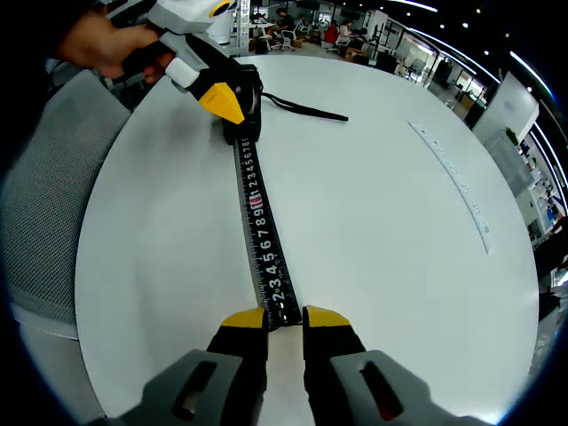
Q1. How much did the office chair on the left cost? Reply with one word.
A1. Unknown

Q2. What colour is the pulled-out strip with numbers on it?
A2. Black with white numbers

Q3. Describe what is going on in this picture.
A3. Two grippers with yellow parts are at a white round-edged table, with a tape measure stretched out between them. A hand holds the far gripper, and a white ruler lies on the right side of the table. Behind it is a busy open office with chairs and ceiling lights.

Q4. I need to know: is pixel (x=399, y=171) nearer the camera than the point at pixel (x=261, y=213) is?
A4. no

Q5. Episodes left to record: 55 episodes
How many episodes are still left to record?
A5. There are 55 episodes left to record.

